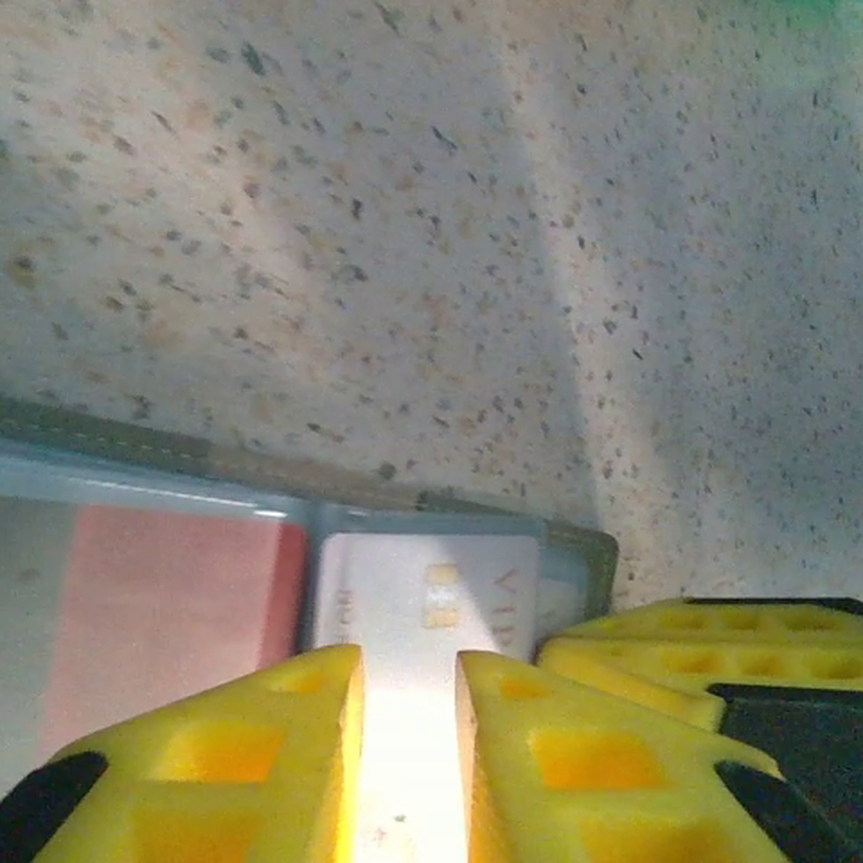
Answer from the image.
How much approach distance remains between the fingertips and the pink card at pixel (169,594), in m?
0.012 m.
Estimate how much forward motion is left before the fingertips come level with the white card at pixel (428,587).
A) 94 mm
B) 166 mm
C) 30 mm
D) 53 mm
C
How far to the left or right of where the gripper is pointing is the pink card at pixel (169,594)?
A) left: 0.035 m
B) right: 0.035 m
A
